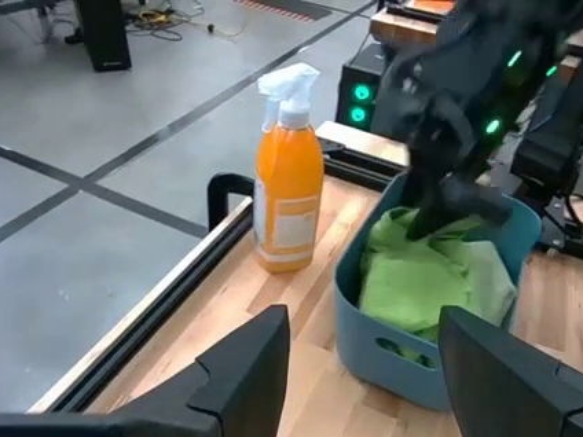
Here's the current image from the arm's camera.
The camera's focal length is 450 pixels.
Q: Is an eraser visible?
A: nope
Q: Find the orange spray bottle. Give the pixel, then the depth in cm. (Use 'absent' if it's out of view.)
A: [289, 172], 49 centimetres
